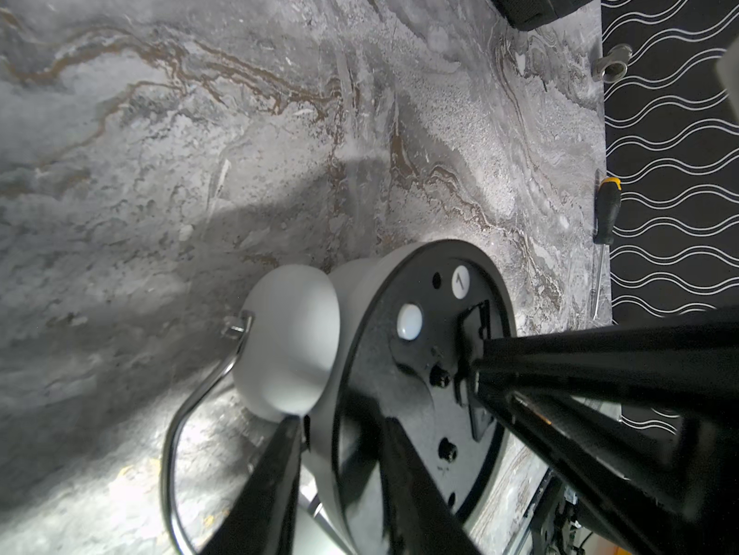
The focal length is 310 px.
**Question:** Could you estimate how far the spot at (499, 235) is from the camera?
**Answer:** Its depth is about 25.6cm.

**Question:** Give me the depth of the spot at (200, 243).
**Answer:** Approximately 10.3cm.

**Question:** Now find how far the spot at (499, 235) is from the spot at (176, 512).
**Answer:** Straight line: 25.1cm.

**Question:** What's the camera depth reading for the spot at (46, 21)?
**Answer:** Roughly 7.2cm.

